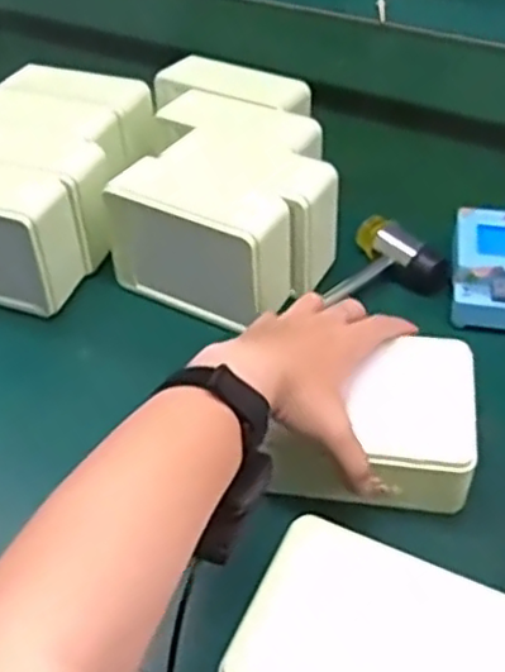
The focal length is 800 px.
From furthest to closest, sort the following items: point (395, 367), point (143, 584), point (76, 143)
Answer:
1. point (76, 143)
2. point (395, 367)
3. point (143, 584)

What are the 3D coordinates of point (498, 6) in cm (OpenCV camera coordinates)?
(33.9, -45.5, 107.2)

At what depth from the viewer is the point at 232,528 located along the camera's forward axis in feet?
1.400

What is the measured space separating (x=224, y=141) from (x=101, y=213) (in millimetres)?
116

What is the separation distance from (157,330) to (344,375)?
0.198 metres

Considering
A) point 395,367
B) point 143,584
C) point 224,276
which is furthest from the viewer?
point 224,276

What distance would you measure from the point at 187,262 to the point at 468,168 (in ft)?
1.239

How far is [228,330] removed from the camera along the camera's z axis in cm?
63.0

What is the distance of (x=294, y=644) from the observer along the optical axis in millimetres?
414

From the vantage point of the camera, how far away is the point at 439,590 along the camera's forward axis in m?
0.428

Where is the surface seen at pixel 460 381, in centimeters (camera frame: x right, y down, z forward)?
(13.6, 2.9, 52.8)

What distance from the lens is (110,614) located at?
0.353 meters

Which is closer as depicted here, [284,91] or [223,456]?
[223,456]

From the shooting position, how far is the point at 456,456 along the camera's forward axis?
490 millimetres

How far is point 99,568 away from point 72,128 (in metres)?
0.439

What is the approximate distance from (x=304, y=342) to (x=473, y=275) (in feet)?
0.584

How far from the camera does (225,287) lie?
1.977 ft

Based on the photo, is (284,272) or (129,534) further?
(284,272)

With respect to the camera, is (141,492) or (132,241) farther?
(132,241)

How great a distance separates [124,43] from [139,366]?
68.2 cm

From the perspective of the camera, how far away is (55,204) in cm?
60.7

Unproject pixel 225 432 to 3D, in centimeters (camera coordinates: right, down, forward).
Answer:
(-1.3, 4.7, 39.9)

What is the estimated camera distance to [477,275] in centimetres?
59.7
